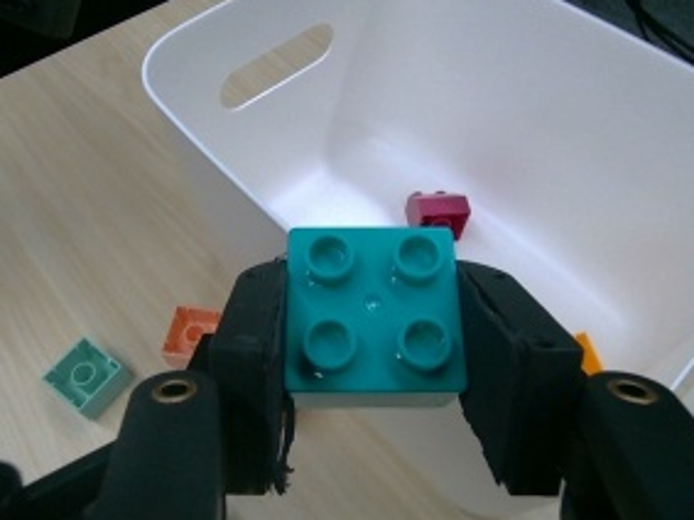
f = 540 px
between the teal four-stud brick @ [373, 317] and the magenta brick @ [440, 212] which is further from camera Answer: the magenta brick
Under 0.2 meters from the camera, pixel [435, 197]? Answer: no
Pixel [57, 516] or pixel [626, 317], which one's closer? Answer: pixel [57, 516]
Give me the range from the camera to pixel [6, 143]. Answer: 0.403 meters
